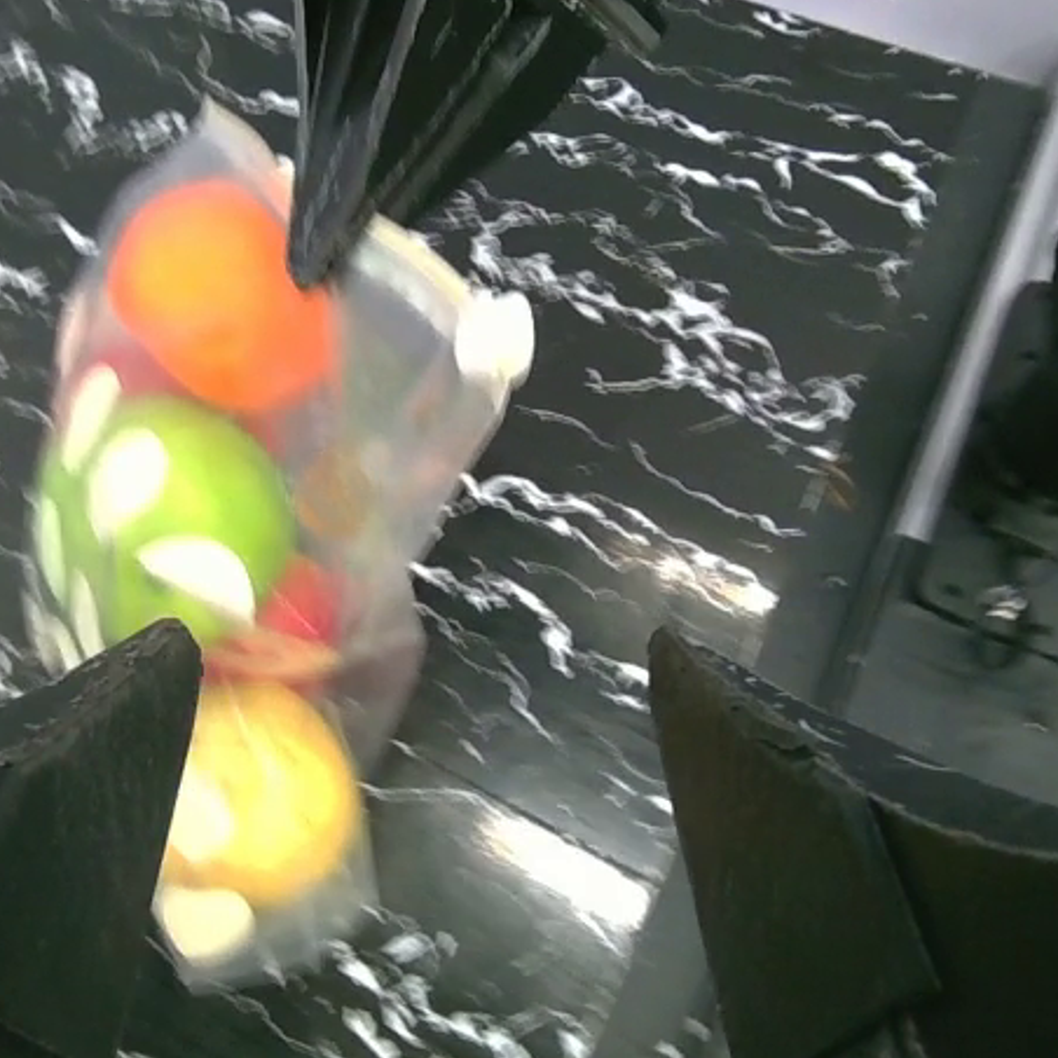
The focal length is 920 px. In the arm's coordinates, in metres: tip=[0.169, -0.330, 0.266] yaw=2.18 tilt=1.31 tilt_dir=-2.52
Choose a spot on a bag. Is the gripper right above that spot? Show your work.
Bag: pixel (260, 445)
Going straight down, the gripper lands at: (460, 846)
Offset right in the image ≈ -0.047 m
Offset up in the image ≈ 0.076 m
Image right, in the arm's axes = (cos(yaw), sin(yaw)) = (cos(2.18), sin(2.18)) = (-0.572, 0.820)
Image up, in the arm's axes = (-sin(yaw), cos(yaw)) = (-0.820, -0.572)
Move = offset right × image right + offset up × image up = -0.047 × (-0.572, 0.820) + 0.076 × (-0.820, -0.572) = (-0.035, -0.082) m
New position = tip + move = (0.169, -0.330) + (-0.035, -0.082) = (0.134, -0.412) m
Length of the move = √((-0.035)² + (-0.082)²) = 0.089 m
Lined up (within 0.02 m)? 0.089 ≥ 0.02, so no
